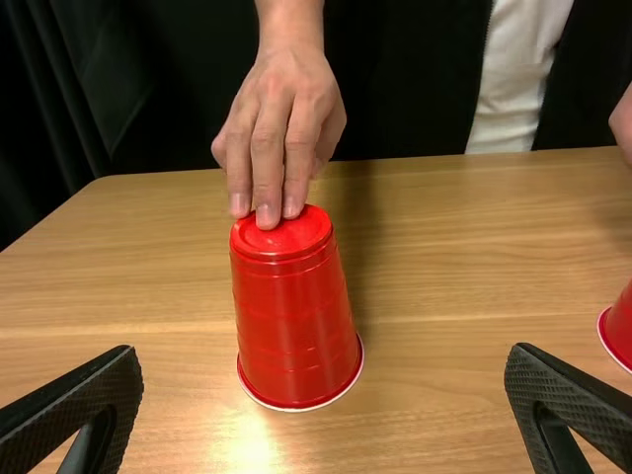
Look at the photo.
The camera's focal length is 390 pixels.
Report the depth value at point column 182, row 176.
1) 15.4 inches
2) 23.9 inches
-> 2
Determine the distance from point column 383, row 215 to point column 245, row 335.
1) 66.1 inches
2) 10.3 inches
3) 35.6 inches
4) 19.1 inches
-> 2
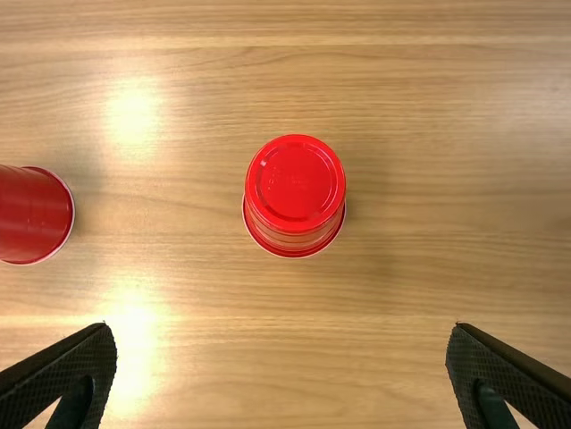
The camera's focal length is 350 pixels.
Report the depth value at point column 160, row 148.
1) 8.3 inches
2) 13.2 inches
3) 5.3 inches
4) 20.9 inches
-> 2
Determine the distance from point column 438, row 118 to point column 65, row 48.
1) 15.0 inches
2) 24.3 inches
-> 1
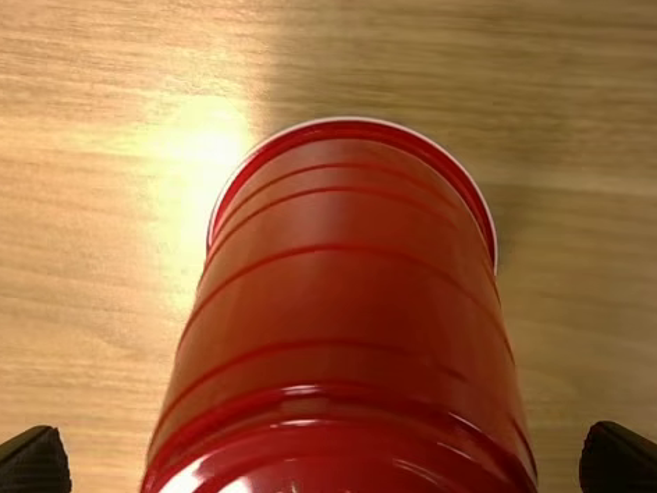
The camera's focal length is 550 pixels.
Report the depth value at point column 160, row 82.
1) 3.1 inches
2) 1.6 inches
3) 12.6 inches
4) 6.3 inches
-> 4
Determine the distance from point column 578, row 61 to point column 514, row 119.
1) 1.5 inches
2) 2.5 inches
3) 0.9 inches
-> 3
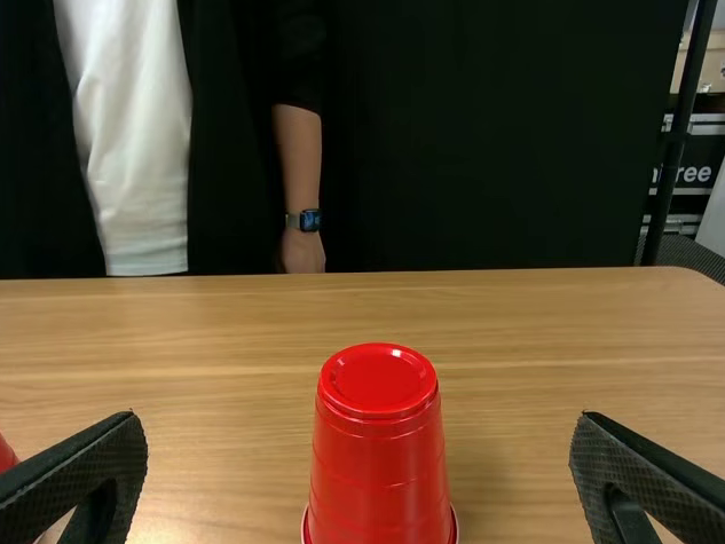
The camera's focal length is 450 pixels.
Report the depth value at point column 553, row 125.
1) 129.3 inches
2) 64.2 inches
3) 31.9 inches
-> 3
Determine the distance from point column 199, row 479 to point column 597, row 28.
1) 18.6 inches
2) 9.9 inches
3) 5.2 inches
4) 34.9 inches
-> 4
